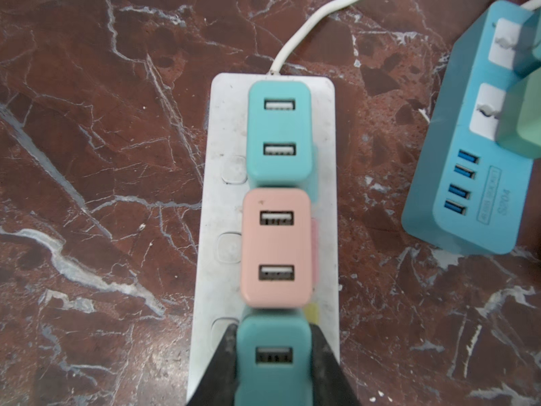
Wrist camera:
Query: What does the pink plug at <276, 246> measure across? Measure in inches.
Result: 1.0 inches.
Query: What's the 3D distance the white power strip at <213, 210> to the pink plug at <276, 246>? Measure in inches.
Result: 2.4 inches.
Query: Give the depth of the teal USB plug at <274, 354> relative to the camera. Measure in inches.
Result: 3.0 inches.
